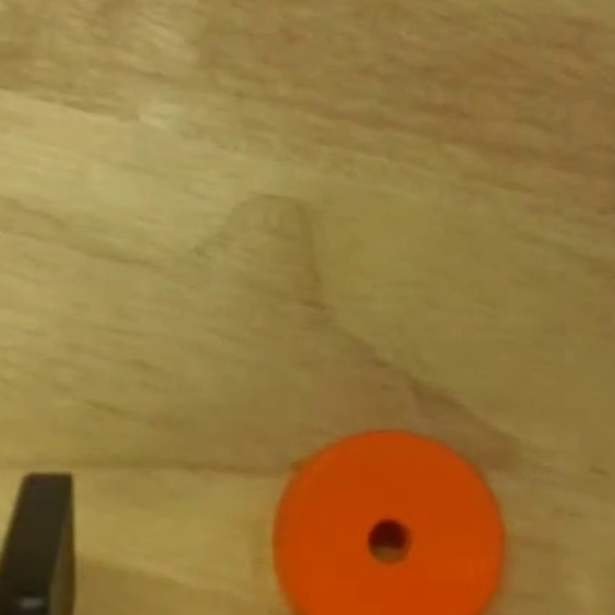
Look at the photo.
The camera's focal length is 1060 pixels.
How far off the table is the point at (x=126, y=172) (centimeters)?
Its height is 0.0 cm.
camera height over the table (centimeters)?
The camera is at 18.3 cm.
